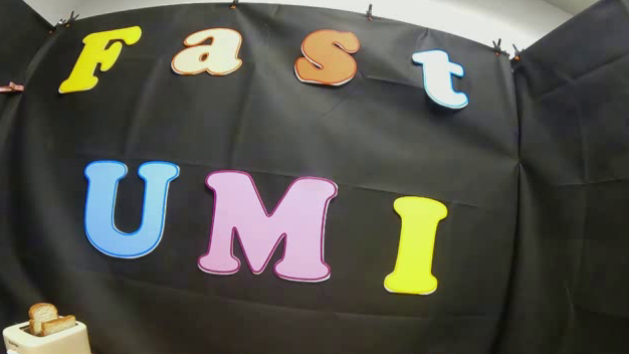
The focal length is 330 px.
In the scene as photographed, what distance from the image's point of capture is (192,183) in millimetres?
847

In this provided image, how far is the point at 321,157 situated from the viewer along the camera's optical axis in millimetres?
892

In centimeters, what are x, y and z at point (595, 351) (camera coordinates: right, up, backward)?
(65.0, -42.9, -44.1)

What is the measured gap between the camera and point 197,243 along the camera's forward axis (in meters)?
0.80

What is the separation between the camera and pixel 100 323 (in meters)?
0.72

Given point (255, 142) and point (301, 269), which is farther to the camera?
point (255, 142)

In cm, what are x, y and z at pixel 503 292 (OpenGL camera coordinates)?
(56.6, -37.6, -80.8)

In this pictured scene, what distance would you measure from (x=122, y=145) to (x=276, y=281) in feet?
2.13

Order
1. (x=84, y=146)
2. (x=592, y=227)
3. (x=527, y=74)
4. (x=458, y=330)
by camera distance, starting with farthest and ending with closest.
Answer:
(x=527, y=74) → (x=84, y=146) → (x=458, y=330) → (x=592, y=227)

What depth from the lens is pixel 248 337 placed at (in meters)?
0.73

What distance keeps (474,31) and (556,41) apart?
15.93 inches

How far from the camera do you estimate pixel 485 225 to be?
0.86 metres

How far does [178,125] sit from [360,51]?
62.9 cm

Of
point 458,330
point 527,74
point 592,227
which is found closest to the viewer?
point 592,227

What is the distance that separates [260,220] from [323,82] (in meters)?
0.51

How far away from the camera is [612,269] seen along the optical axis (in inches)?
19.77

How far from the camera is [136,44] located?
988mm

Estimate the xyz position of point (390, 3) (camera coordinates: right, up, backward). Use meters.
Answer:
(0.288, 0.849, -1.177)

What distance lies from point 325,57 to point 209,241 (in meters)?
0.73

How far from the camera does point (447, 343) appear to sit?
0.76 meters

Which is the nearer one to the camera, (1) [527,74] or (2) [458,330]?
(2) [458,330]

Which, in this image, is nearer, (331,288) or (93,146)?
(331,288)

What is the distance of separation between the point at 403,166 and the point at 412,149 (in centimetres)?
7.0
